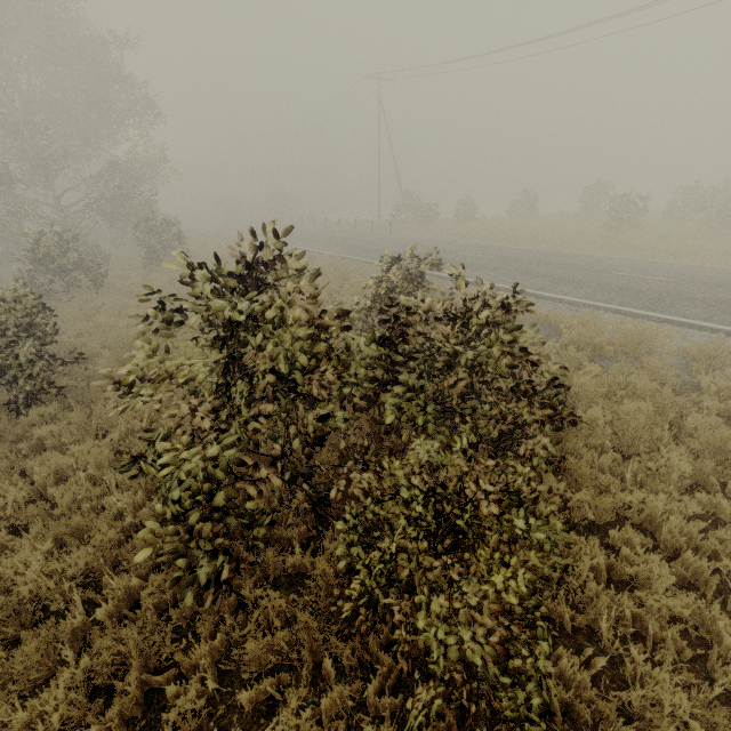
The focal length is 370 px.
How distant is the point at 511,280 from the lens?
559 inches

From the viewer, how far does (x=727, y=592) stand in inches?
156

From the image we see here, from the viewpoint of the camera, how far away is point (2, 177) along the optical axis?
63.7 feet

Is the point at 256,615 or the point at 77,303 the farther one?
the point at 77,303

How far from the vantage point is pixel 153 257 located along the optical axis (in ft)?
70.7

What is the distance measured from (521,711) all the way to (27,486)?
7.36 metres

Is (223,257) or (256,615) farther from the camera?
(223,257)

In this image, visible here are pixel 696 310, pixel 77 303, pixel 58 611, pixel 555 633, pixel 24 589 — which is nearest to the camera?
pixel 555 633

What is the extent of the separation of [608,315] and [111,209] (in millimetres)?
29209

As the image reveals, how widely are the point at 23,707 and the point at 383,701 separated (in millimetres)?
3417

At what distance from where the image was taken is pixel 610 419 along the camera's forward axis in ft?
19.8

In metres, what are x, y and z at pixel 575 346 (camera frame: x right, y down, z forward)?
(4.65, -0.42, 8.10)

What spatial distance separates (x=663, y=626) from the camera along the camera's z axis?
358 centimetres

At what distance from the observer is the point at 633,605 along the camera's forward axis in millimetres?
3703

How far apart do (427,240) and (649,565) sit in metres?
22.8

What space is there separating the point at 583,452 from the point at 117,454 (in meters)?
8.01

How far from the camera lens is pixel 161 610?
4.14 meters

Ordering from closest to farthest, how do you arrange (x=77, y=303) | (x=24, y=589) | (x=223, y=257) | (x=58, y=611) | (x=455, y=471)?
(x=455, y=471)
(x=24, y=589)
(x=58, y=611)
(x=77, y=303)
(x=223, y=257)

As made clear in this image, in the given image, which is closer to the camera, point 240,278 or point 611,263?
point 240,278

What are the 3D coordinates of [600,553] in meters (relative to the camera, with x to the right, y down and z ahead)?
(2.64, 2.11, 4.11)

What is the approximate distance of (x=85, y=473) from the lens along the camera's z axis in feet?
19.0

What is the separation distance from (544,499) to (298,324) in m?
2.64

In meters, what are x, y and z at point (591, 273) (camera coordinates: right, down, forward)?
(8.65, -3.53, 14.02)
